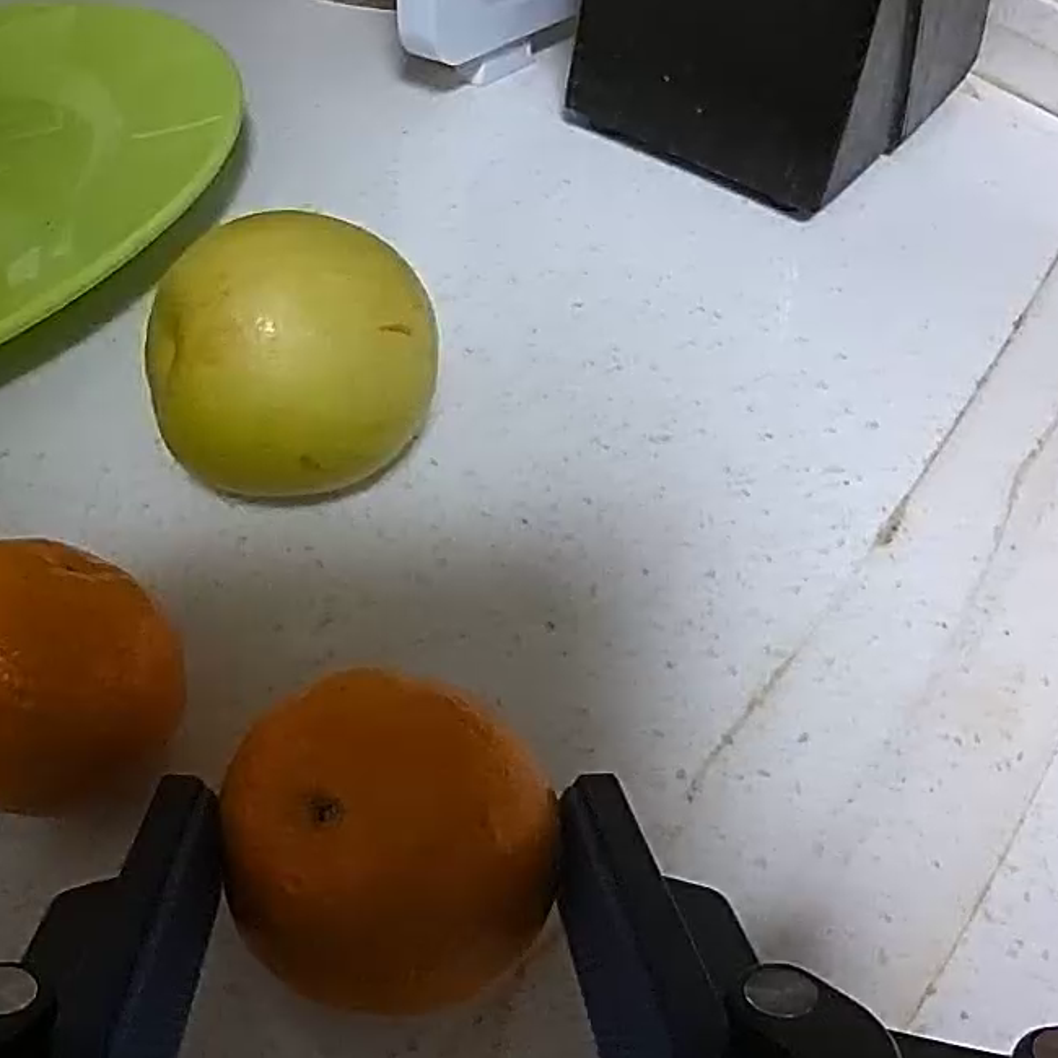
Looking from the bottom of the picture upward, is the large green apple seen at (287, 332) seen later than the orange seen at (386, 817)? yes
If the photo is cropped starting at the upper edge, would the orange seen at (386, 817) be removed before the large green apple seen at (287, 332)? no
